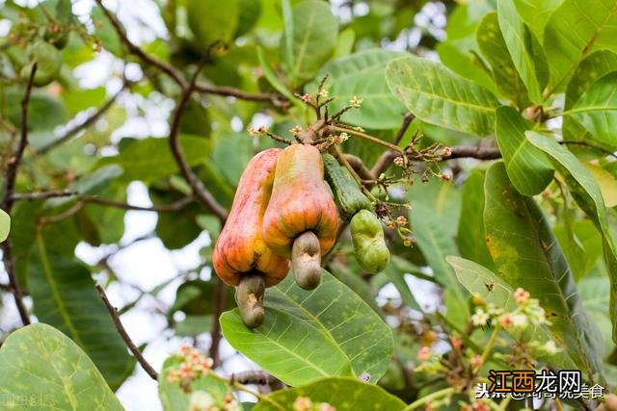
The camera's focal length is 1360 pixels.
> Ignore everything else; how wide is the cluster of cashew fruit at (286, 226)? I need it in mm.
90
> How long would the large green leaf at (538, 267) be if I held it up to a ruler? I need it in mm.
145
> What's farther from the viewpoint: the large green leaf at (538, 267) or the cluster of cashew fruit at (286, 226)?
large green leaf
